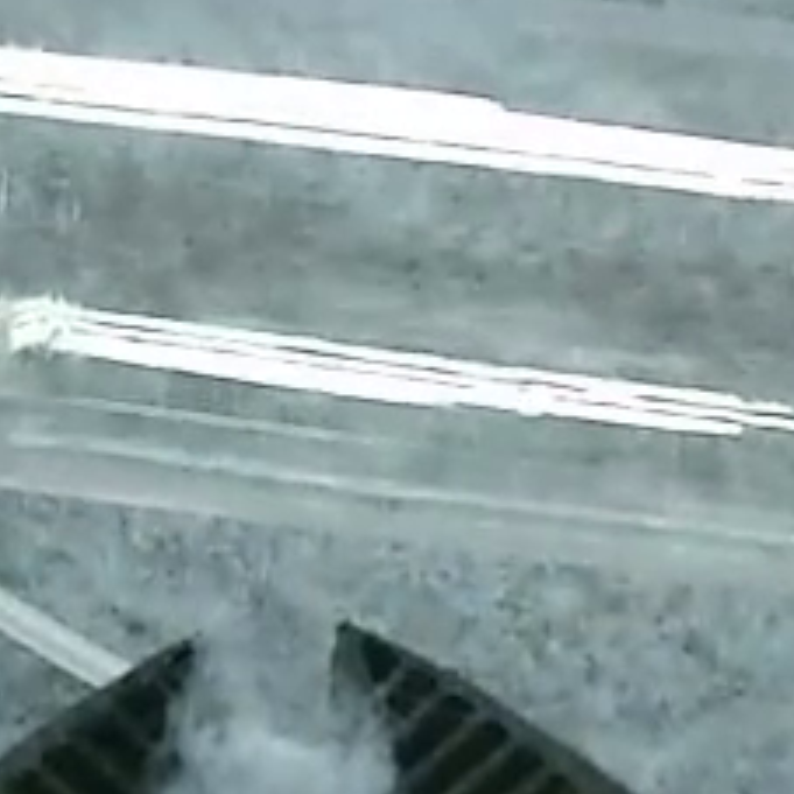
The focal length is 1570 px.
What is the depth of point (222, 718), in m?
0.136
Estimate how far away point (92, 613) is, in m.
0.140
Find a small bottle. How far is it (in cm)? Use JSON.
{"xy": [358, 253], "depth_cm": 13.8}
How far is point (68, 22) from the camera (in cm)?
14.3
